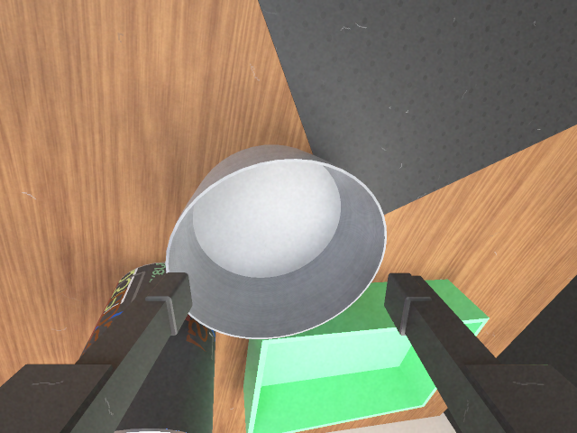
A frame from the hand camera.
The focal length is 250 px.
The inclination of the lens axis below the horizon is 58 degrees.
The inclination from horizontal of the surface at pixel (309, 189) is 0 degrees.
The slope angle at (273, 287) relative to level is 82 degrees.
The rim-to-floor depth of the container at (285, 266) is 2.0 inches.
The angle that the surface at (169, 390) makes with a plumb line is 0 degrees.
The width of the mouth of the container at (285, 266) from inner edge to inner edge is 4.7 inches.
